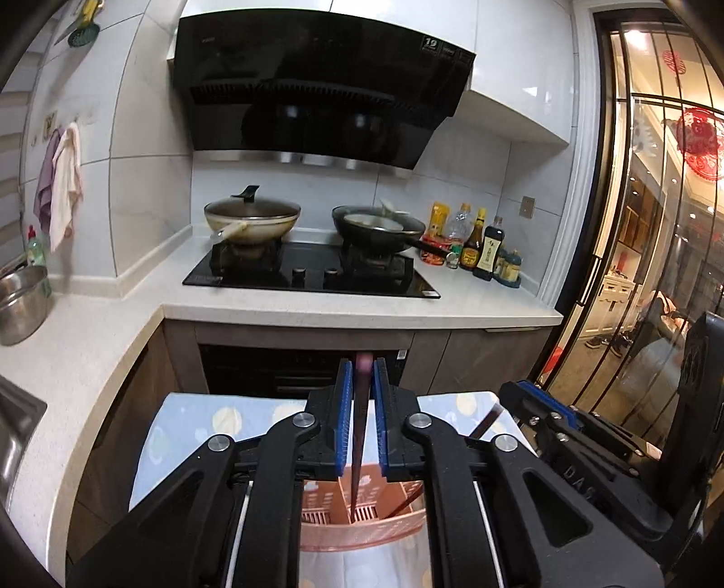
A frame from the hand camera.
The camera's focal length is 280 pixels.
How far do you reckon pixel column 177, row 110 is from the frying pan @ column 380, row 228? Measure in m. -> 0.816 m.
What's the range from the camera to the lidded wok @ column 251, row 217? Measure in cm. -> 70.5 cm.
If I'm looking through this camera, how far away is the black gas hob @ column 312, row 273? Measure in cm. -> 83.6 cm.
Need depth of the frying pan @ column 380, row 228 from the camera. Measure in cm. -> 80.2 cm.
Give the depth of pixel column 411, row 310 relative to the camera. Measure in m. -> 0.736 m.
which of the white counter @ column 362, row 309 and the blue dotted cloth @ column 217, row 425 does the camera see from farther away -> The white counter.
